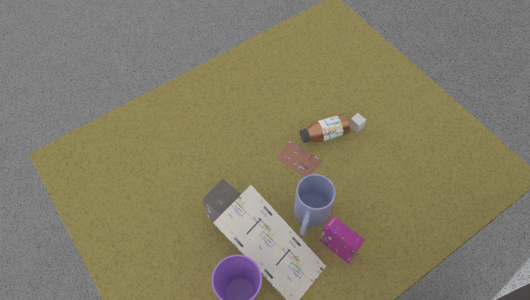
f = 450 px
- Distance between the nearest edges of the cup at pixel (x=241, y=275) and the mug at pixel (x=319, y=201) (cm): 11.5
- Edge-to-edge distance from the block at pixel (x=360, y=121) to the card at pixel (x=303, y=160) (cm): 10.8
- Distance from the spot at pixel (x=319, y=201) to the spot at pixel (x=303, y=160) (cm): 10.3
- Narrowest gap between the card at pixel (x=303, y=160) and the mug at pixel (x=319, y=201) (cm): 3.5
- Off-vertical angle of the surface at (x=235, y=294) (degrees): 90
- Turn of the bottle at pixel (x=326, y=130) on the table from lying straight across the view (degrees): 19
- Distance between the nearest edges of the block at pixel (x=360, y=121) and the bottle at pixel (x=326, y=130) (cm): 1.4
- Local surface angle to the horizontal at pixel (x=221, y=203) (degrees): 0
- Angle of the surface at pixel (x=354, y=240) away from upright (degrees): 90
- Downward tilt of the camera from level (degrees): 60
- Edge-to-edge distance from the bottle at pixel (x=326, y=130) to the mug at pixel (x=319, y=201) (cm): 11.1
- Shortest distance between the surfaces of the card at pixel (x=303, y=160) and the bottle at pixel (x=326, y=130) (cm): 1.3
